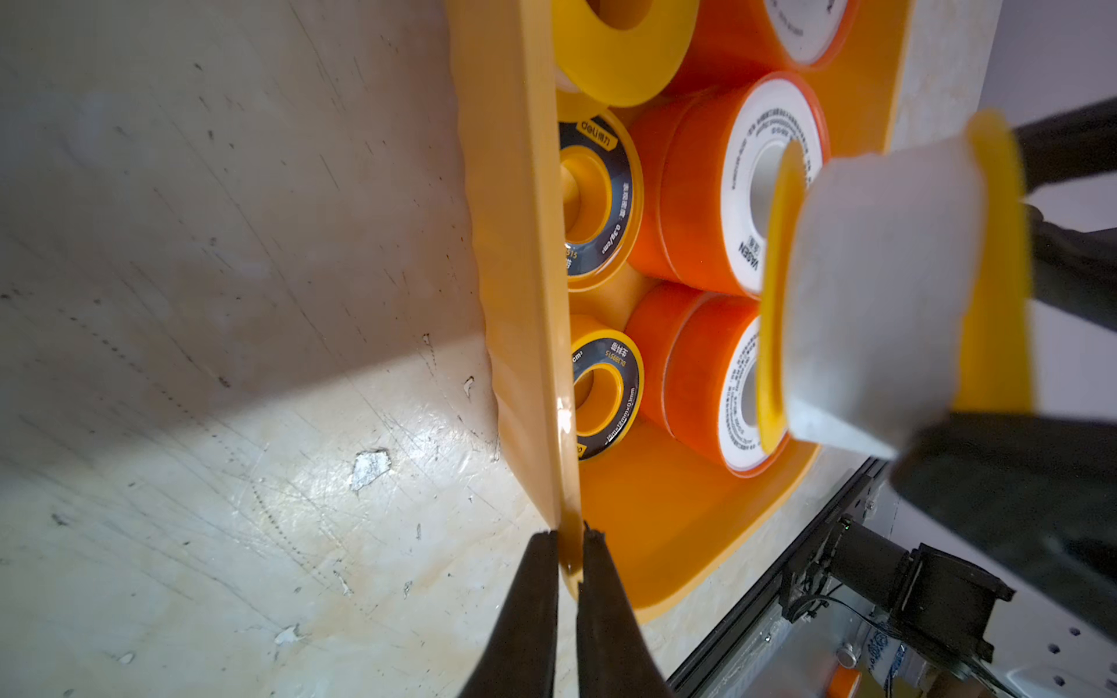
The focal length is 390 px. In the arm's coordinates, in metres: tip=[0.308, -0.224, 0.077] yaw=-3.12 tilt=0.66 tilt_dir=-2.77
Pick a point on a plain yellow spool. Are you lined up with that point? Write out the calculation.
Plain yellow spool: at (882, 290)
Going straight down, the gripper lands at: (462, 444)
Gap right in the picture: about 0.019 m
Gap up in the picture: about 0.066 m
Picture right, in the arm's axes = (cos(yaw), sin(yaw)) = (cos(-3.12), sin(-3.12)) = (-1.000, -0.022)
Picture up, in the arm's axes = (-sin(yaw), cos(yaw)) = (0.022, -1.000)
Move = gap right * picture right + gap up * picture up = 0.019 * (-1.000, -0.022) + 0.066 * (0.022, -1.000) = (-0.018, -0.066) m
Target = tip + move = (0.308, -0.224) + (-0.018, -0.066) = (0.290, -0.290) m
Distance to move = sqrt((-0.018)^2 + (-0.066)^2) = 0.068 m
Lined up (within 0.02 m)? 0.068 >= 0.02, so no
